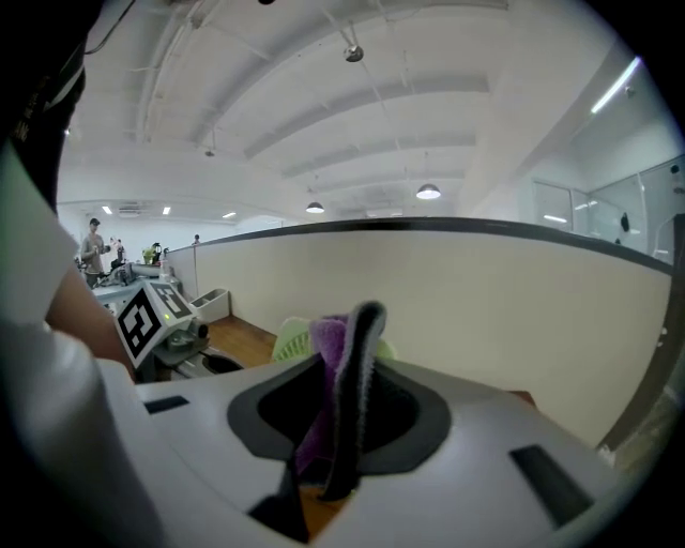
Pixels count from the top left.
The cloth is how far from the camera? [m] Return JSON.

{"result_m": 0.09}

Depth ordering question: point (476, 333) in front of point (361, 128) relative to the camera? Return JSON.

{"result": true}

Distance from camera: which is greater, point (459, 314) or point (412, 137)? Return JSON.

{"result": "point (412, 137)"}

